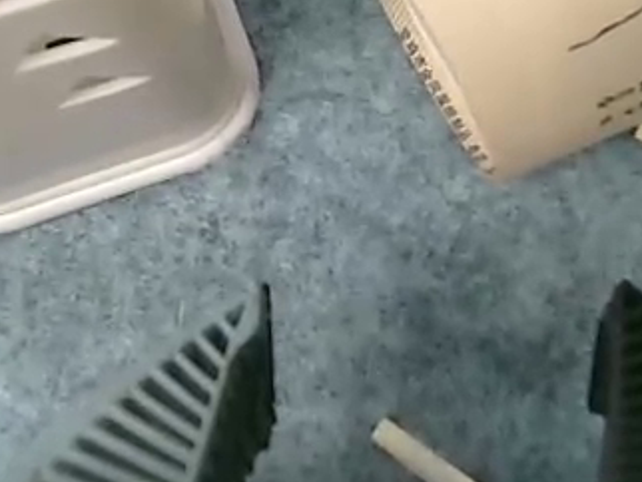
1. Say the depth of the surface at (56, 321).
179 mm
2. Work out how far the surface at (497, 12) is from the camera's viewpoint.
125 mm
3. distance from the surface at (56, 321) to the surface at (8, 238)?
19 mm
4. I want to know how far the surface at (64, 265) is from the camera.
180 mm
5. Tell me: the surface at (8, 196) or the surface at (182, 475), which is nearer the camera?
The surface at (182, 475)
